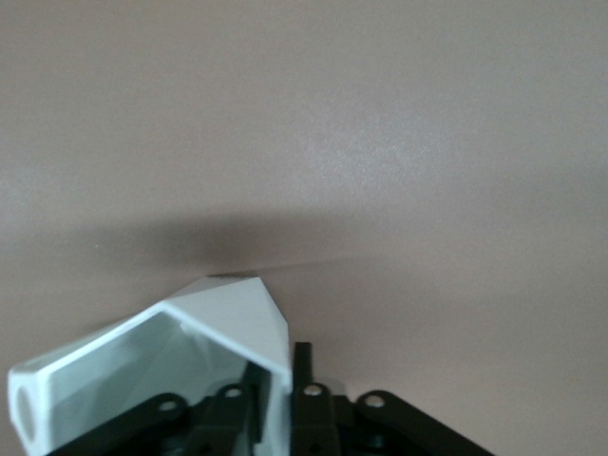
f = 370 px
Question: distance between the spot at (190, 352) and point (84, 331), in meters? Return JSON.
Answer: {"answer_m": 0.061}

Question: I wonder if point (253, 353) is further away from the camera than point (522, 330). Return JSON.
Answer: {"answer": false}

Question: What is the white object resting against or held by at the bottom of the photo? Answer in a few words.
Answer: The black gripper fingers

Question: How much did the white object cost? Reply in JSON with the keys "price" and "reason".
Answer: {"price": null, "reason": "The photo can't show what it cost."}

Question: From where this photo was taken, how far away is point (18, 326), in meters? Return JSON.
Answer: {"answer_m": 0.191}

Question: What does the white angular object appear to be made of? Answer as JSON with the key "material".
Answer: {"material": "probably plastic"}

Question: I need to know: is the spot at (190, 352) over 0.4 meters from the camera? Return JSON.
Answer: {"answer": false}

